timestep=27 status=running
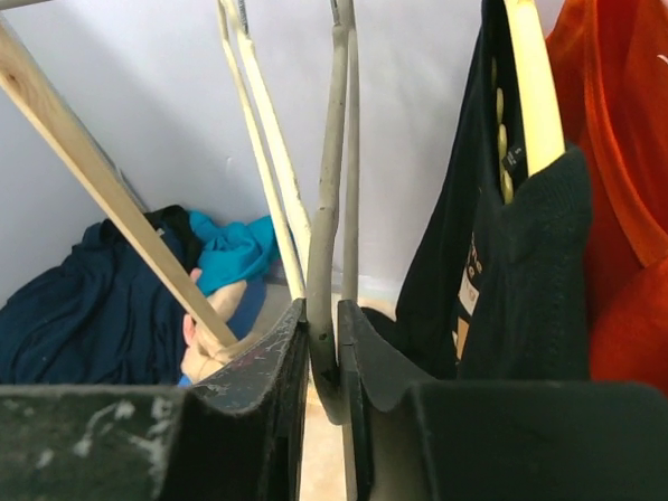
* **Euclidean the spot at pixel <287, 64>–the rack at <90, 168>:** 260 mm
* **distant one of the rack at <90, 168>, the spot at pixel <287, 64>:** the spot at pixel <287, 64>
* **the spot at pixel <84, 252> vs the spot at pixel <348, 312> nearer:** the spot at pixel <348, 312>
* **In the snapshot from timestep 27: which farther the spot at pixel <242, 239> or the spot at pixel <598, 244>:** the spot at pixel <242, 239>
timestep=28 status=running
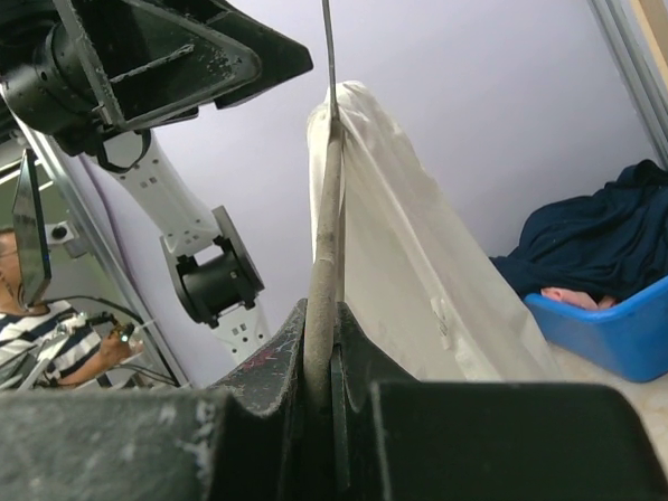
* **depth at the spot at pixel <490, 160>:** 823 mm
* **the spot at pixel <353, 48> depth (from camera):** 795 mm
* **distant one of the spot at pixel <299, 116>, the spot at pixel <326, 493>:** the spot at pixel <299, 116>
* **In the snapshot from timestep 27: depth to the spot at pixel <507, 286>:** 155 mm
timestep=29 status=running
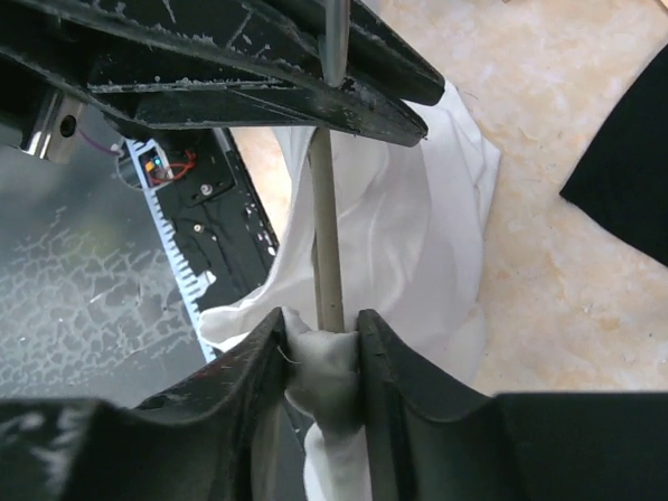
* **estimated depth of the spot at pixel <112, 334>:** 544 mm
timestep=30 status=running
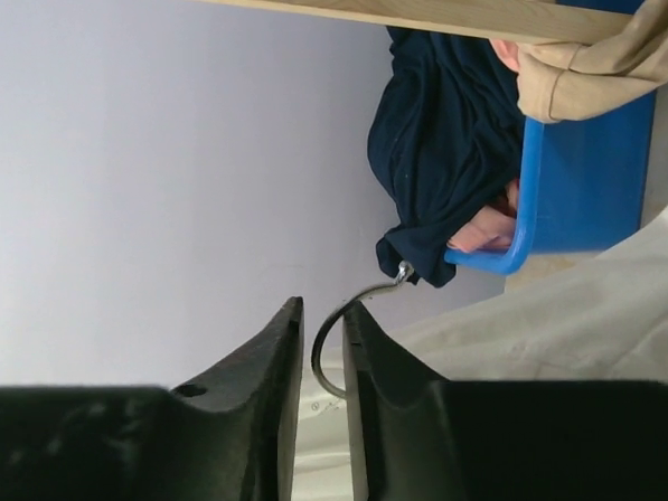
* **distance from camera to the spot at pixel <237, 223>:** 646 mm
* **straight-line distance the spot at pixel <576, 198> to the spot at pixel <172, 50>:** 550 mm
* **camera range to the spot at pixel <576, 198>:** 360 mm
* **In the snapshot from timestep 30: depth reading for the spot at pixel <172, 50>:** 611 mm
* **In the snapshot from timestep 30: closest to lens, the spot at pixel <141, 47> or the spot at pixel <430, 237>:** the spot at pixel <430, 237>
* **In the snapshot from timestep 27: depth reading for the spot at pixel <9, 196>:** 648 mm
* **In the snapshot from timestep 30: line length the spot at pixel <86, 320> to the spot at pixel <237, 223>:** 262 mm
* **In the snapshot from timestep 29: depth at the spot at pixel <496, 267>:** 472 mm
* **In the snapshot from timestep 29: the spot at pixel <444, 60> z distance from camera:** 525 mm
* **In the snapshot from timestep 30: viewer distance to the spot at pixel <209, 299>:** 654 mm
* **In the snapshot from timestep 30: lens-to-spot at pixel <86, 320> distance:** 637 mm
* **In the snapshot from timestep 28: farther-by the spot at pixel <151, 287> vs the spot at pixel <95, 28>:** 600 mm
